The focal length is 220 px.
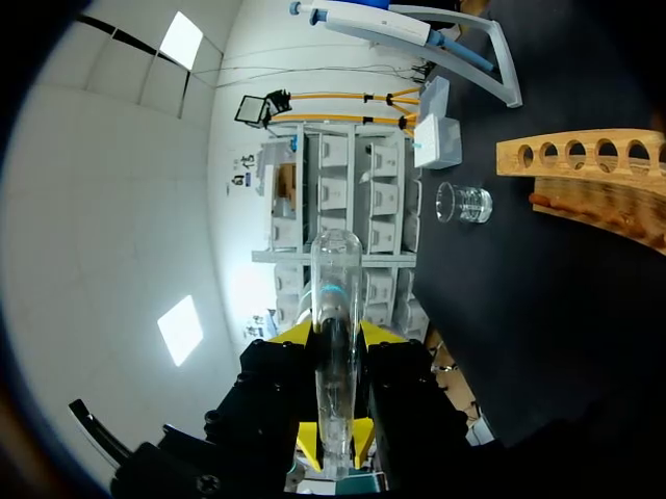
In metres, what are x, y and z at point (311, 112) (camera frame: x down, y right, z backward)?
(-1.363, -0.269, -2.009)

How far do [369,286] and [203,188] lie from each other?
214.3 centimetres

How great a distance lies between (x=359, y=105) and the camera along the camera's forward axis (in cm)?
196.7

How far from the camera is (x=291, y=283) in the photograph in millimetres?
2001

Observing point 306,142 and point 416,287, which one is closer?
point 416,287

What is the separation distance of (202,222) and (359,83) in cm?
238.6

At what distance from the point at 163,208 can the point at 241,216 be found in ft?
3.087

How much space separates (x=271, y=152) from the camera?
2.159 metres

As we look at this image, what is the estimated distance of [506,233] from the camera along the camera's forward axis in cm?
25.7

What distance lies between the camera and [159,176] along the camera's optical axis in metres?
1.443

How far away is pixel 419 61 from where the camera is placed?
1.787 meters

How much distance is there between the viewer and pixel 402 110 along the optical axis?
1.668 meters

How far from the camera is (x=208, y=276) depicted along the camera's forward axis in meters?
2.400

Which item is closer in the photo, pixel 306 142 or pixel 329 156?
pixel 329 156

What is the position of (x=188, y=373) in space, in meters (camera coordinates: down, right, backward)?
(1.501, -1.698, -1.745)

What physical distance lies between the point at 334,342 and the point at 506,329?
29.4cm

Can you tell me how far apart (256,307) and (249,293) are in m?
0.204

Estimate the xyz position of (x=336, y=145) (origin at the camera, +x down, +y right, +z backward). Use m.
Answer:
(-0.793, -0.006, -1.663)

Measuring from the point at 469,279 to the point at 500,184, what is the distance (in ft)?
0.610

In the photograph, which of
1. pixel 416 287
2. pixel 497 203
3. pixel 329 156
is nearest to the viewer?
pixel 497 203

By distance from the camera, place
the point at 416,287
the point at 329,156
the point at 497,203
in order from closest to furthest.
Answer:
the point at 497,203, the point at 416,287, the point at 329,156

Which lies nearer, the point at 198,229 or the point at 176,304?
the point at 176,304

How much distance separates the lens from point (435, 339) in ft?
6.274
